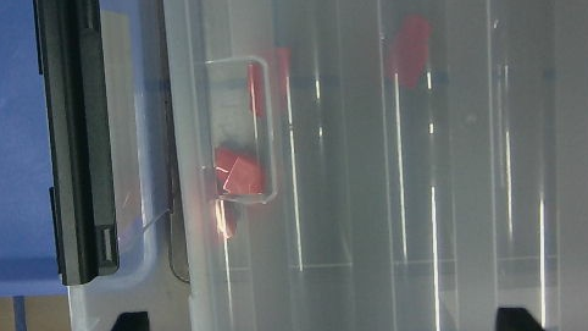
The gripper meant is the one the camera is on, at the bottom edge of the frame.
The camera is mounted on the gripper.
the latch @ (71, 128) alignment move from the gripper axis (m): 0.129 left, then 0.033 up
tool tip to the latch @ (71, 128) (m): 0.210
